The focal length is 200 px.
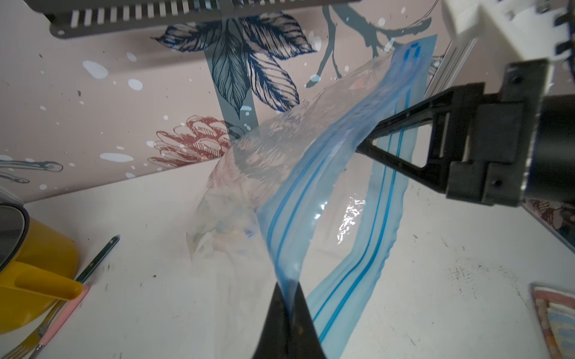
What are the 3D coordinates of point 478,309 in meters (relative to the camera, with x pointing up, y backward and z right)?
(-0.211, -0.338, 0.322)

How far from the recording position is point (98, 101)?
417 millimetres

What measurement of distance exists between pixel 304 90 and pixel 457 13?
1.410ft

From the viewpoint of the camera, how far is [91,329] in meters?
0.334

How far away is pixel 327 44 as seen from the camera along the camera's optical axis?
0.479m

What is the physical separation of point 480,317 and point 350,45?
568mm

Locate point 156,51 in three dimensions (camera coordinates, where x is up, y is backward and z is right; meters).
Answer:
(0.227, -0.391, -0.253)

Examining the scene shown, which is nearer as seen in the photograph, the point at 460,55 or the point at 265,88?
the point at 265,88

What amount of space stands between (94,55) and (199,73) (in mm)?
178

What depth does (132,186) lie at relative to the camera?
510 millimetres

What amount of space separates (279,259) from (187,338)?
0.356 metres

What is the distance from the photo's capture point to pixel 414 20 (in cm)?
49.3

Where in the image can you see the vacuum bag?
[311, 186]

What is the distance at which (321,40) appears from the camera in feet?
1.535

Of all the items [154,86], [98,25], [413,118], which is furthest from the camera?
[154,86]

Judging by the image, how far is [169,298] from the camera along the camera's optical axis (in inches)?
14.11

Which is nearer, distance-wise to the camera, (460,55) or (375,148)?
(375,148)

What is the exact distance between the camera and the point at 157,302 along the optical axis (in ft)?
1.166
